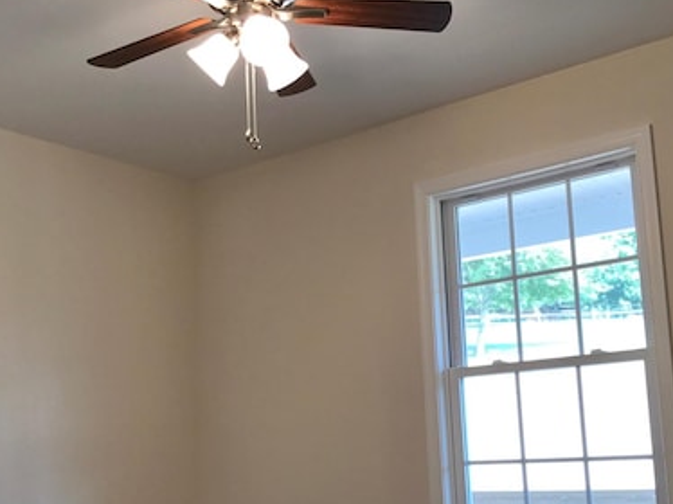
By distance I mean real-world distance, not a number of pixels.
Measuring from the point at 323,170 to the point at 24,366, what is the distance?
1.60m

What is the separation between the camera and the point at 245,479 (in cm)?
420

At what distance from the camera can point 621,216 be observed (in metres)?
3.36

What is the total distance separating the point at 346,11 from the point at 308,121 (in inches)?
63.3

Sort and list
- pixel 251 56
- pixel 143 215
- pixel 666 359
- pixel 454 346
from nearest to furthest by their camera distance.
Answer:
1. pixel 251 56
2. pixel 666 359
3. pixel 454 346
4. pixel 143 215

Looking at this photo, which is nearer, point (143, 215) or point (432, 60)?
point (432, 60)

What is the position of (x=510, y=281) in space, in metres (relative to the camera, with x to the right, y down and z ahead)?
(0.71, 0.12, 3.60)

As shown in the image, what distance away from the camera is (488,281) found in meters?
3.66

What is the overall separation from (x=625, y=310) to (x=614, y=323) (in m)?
0.06

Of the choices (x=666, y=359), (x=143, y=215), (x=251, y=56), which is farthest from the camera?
(x=143, y=215)

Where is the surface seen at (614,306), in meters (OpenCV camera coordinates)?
(1.05, 0.21, 3.32)

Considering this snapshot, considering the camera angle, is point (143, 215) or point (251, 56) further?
point (143, 215)

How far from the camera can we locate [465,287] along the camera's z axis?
374 cm

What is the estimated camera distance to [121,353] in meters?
4.19

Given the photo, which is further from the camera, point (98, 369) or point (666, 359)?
point (98, 369)

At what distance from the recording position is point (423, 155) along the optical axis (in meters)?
3.88

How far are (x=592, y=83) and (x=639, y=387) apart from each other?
1174mm

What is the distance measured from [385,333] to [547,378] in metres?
0.76

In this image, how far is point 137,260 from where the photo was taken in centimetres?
437

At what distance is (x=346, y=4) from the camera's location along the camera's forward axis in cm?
230

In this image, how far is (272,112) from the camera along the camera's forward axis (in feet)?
12.5

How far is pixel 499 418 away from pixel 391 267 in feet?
2.68

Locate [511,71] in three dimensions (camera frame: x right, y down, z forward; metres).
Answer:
(0.69, -0.70, 3.52)
